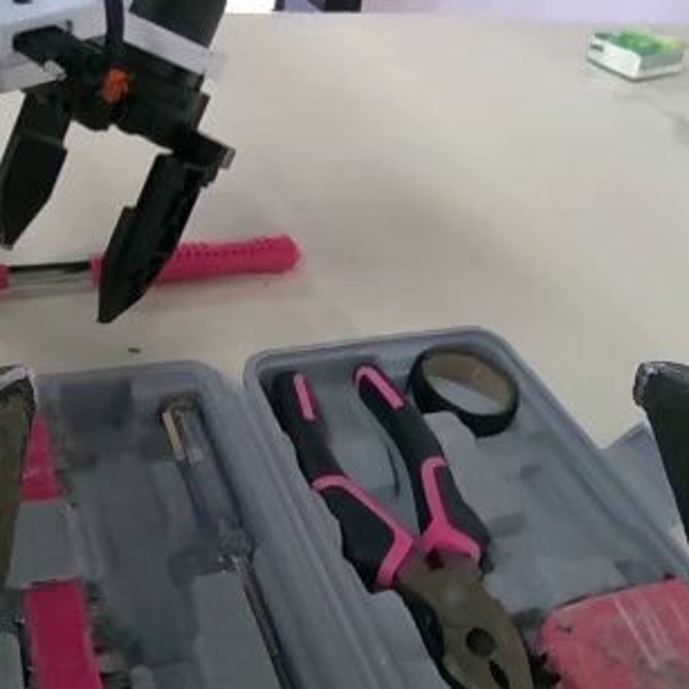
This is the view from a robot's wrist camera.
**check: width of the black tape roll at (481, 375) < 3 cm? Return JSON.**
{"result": false}

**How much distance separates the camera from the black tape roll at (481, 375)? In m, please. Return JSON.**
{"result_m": 0.360}

